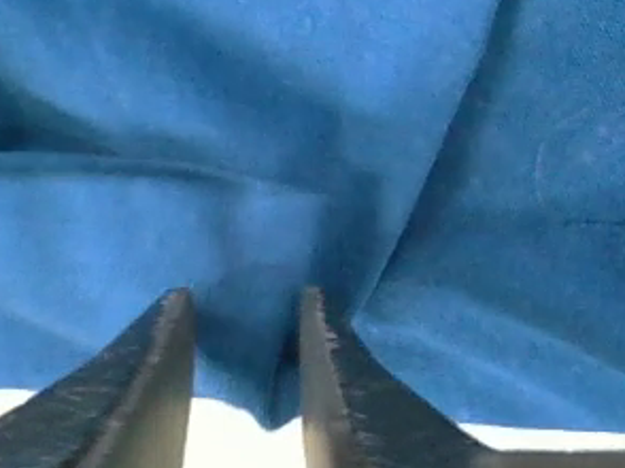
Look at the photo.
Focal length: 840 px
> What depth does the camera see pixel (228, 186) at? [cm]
16.6 cm
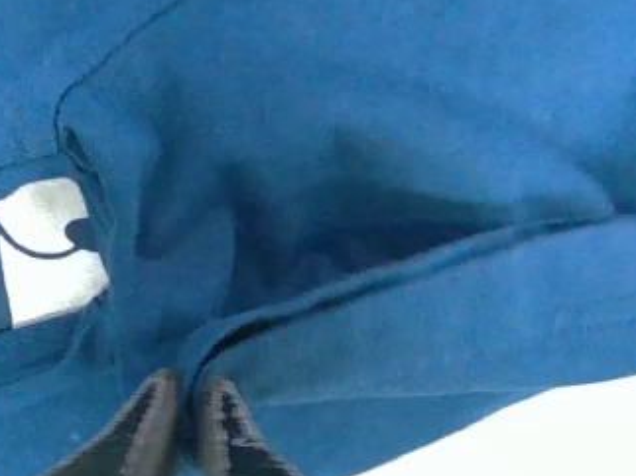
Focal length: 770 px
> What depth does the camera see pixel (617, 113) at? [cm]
23.3 cm
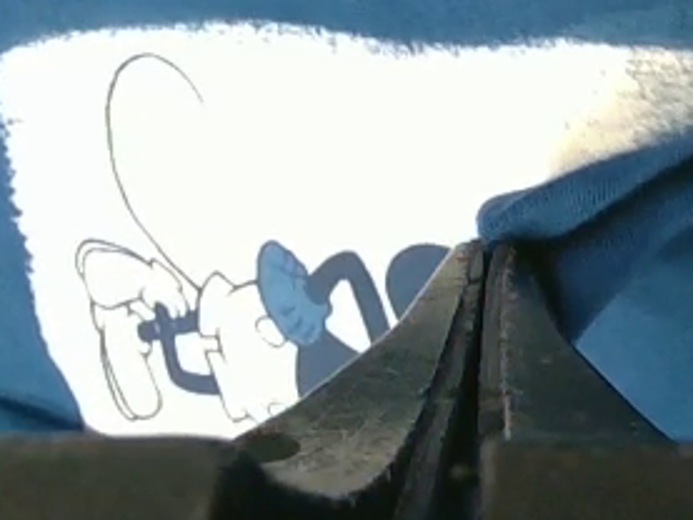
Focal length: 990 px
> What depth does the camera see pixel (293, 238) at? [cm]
21.4 cm
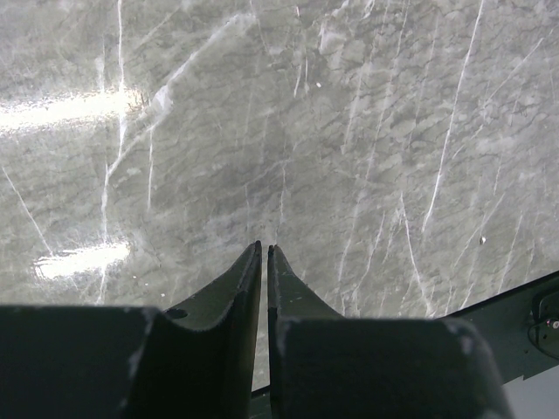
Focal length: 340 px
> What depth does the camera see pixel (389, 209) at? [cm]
31.9 cm
